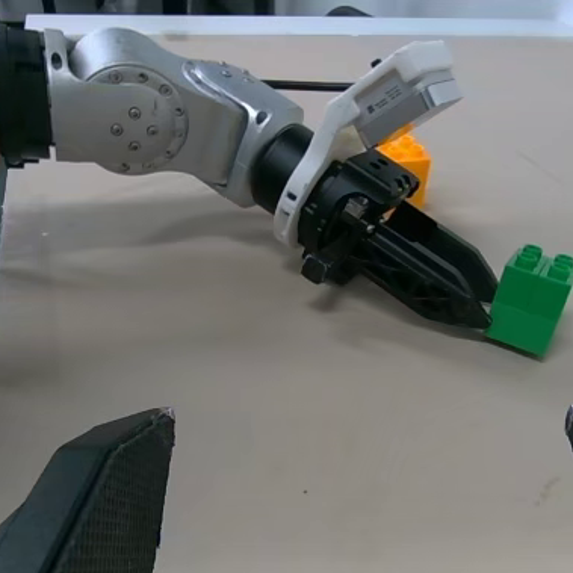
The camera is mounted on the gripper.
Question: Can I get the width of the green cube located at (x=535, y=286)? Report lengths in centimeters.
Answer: 2.9

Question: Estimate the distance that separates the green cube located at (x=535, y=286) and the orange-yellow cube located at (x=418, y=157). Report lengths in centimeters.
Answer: 13.9

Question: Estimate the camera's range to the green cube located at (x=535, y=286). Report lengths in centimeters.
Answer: 26.0

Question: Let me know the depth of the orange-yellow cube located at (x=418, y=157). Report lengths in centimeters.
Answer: 36.1

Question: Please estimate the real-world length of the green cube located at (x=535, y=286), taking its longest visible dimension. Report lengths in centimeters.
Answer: 4.3

